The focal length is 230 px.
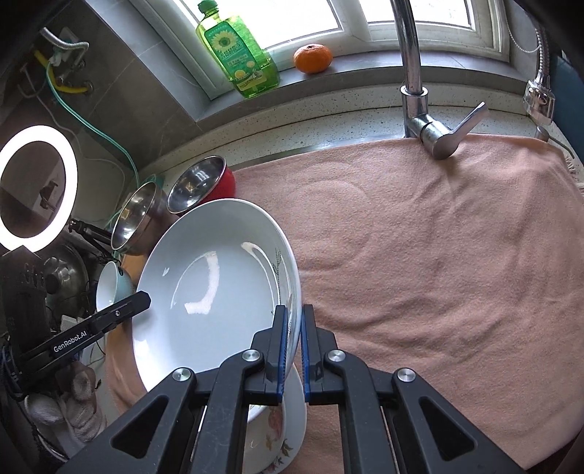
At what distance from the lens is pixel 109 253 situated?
1.630 feet

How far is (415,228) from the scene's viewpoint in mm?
203

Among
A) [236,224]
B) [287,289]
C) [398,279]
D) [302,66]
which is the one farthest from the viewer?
[302,66]

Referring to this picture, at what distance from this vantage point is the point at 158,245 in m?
0.182

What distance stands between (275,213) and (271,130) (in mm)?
267

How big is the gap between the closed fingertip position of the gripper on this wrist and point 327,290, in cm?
9.1

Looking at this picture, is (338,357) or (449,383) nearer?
(338,357)

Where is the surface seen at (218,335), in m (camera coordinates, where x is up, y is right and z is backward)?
(-0.060, -0.054, -0.151)

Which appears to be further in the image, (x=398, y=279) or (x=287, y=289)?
(x=398, y=279)

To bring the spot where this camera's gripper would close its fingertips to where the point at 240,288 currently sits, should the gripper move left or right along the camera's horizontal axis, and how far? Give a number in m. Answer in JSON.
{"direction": "left", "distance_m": 0.039}

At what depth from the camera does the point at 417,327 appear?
0.168 metres

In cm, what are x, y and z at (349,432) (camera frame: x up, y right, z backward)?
(-4.7, 1.5, -4.4)

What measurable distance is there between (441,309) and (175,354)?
9.27 inches

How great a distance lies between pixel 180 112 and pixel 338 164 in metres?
0.400

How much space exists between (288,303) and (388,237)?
0.138 metres

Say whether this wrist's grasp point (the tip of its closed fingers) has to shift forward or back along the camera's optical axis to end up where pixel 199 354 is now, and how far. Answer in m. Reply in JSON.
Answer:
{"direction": "forward", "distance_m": 0.022}

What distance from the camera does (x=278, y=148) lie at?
39.3cm

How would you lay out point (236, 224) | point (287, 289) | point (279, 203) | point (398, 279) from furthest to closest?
1. point (279, 203)
2. point (398, 279)
3. point (236, 224)
4. point (287, 289)

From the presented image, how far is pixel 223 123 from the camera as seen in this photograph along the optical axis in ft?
1.428

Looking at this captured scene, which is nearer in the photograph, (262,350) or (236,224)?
(262,350)

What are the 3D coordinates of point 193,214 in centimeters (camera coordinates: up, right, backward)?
(3.3, -8.3, -17.3)

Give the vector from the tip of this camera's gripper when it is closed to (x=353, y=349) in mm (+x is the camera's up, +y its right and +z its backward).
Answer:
(-49, 52, -54)

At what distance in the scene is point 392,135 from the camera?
0.994 feet

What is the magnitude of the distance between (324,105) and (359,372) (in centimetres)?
44.4

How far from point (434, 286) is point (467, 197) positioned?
0.363 feet

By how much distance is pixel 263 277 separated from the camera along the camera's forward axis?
14.9 cm

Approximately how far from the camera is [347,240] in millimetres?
228
